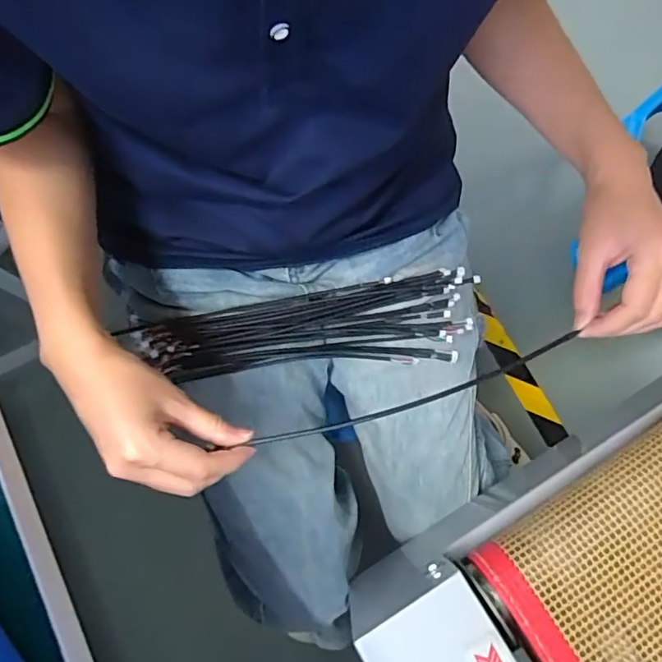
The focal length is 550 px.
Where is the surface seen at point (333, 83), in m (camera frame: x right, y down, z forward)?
(0.002, -0.160, 0.352)

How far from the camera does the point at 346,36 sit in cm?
32.1

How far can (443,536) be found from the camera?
535mm

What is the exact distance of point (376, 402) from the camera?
1.726 ft

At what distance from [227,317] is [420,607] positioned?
0.27m

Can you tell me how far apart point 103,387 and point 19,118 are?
159 mm

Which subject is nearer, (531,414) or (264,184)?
(264,184)

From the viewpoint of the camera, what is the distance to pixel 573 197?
1083 millimetres

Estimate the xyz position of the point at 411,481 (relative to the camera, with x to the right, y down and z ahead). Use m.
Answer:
(0.079, 0.148, 0.535)

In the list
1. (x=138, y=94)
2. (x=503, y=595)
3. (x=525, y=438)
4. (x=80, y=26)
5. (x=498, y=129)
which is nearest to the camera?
(x=80, y=26)

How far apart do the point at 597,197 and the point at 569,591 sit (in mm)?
272

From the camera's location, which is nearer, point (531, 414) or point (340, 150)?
point (340, 150)

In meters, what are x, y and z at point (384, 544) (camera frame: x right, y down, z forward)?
(0.059, 0.235, 0.602)

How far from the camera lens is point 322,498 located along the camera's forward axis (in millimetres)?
501

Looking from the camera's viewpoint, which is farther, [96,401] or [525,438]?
[525,438]

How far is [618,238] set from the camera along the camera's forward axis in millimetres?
358

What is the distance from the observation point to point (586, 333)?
1.190 feet

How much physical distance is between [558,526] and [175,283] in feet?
1.16

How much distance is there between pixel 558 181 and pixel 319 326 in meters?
0.82

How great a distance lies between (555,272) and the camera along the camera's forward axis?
1.09 m

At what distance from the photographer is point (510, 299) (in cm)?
112.8

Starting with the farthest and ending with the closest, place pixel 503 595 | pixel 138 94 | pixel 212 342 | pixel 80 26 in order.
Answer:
pixel 212 342 > pixel 503 595 > pixel 138 94 > pixel 80 26

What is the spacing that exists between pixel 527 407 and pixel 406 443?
1.814ft
